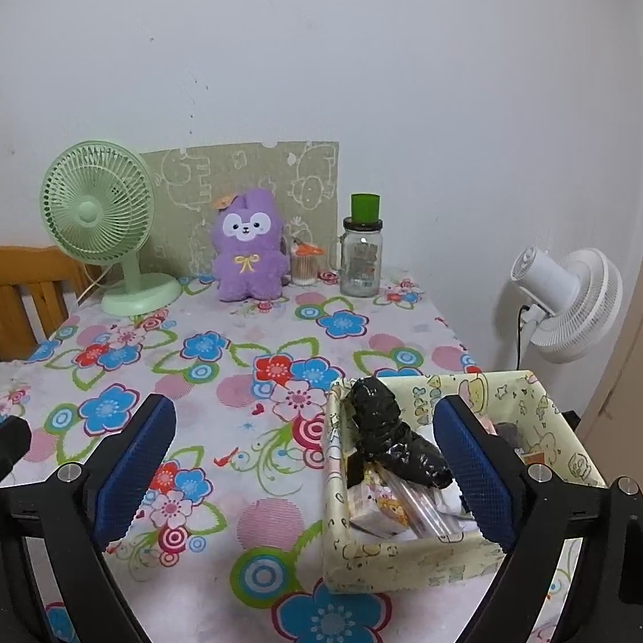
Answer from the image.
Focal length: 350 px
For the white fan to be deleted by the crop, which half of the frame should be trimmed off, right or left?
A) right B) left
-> A
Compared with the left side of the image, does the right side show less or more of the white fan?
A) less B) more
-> B
